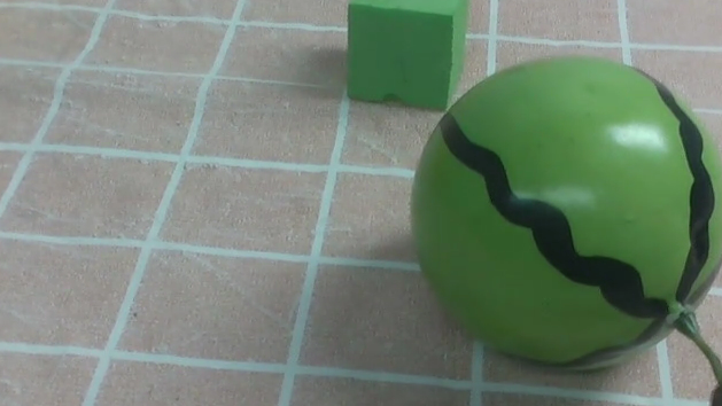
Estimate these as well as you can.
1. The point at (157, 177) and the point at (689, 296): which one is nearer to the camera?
The point at (689, 296).
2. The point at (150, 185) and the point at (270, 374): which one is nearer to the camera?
The point at (270, 374).
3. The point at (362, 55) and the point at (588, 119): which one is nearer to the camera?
The point at (588, 119).
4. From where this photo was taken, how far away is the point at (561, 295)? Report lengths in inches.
I'd estimate 9.0 inches.
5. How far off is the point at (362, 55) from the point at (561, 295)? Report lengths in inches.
It's about 5.6 inches.
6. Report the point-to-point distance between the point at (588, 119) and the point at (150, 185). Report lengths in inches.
Roughly 6.0 inches in a straight line.
